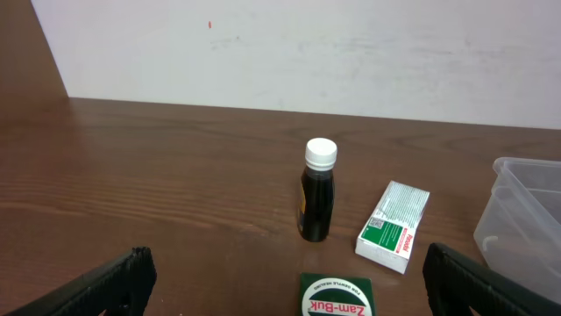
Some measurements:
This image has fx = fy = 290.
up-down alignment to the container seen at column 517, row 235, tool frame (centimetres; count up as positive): -10.0
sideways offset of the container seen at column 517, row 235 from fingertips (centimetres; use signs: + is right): 21.1
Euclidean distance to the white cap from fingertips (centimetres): 18.0
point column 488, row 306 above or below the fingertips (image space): below
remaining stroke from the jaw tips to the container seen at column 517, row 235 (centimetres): 12.6
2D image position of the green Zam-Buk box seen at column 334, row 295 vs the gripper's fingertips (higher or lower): lower
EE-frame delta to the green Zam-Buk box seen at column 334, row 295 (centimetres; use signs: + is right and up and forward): 4.4, -13.3, 9.1
